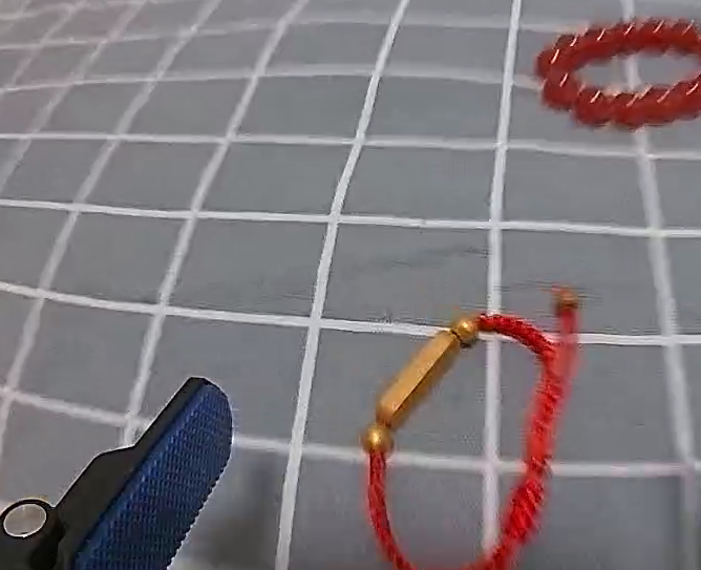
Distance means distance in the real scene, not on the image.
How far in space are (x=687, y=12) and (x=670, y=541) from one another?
0.23 meters

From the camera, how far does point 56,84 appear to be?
0.930 feet

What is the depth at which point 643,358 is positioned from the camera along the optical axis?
0.535ft

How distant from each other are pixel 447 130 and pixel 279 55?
8.8 cm

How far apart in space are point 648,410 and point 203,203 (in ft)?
0.51

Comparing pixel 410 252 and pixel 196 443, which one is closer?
pixel 196 443

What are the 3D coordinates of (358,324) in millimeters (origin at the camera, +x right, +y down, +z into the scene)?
(2, 11, 185)

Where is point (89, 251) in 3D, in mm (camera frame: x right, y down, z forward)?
(-93, -10, 217)

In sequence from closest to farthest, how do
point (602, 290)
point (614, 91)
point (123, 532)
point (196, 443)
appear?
1. point (123, 532)
2. point (196, 443)
3. point (602, 290)
4. point (614, 91)

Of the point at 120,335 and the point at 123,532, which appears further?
the point at 120,335

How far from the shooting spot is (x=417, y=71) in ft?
0.80

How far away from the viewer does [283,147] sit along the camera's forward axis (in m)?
0.23

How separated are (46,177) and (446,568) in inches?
8.18

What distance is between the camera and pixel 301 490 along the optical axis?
0.16 metres

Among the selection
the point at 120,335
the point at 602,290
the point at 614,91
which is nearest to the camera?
the point at 602,290

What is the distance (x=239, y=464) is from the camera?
168mm

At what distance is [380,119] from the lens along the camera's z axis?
230mm

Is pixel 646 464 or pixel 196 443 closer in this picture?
pixel 196 443

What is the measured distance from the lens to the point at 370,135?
225 millimetres

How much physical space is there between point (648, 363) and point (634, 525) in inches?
1.80

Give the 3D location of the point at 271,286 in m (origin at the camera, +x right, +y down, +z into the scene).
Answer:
(-0.024, 0.001, 0.197)

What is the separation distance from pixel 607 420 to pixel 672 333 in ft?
0.11

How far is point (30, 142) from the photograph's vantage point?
26.0 centimetres
